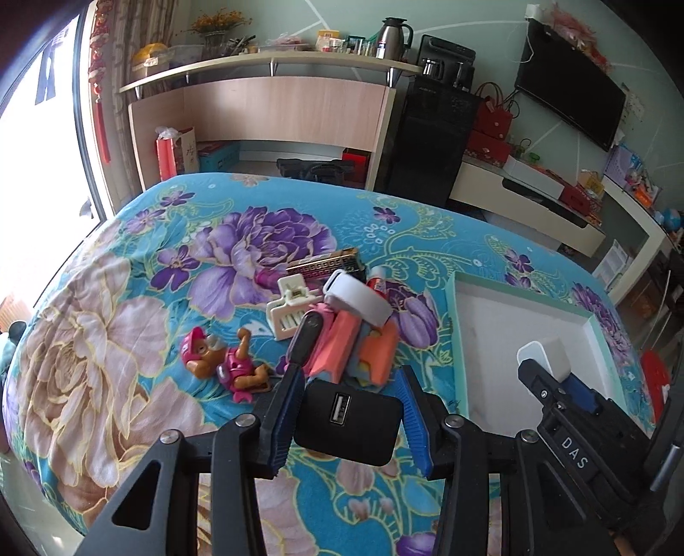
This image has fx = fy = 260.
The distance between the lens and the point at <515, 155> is 122.0 cm.
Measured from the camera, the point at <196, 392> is 18.4 cm away.
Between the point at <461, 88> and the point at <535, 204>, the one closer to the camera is the point at <461, 88>.
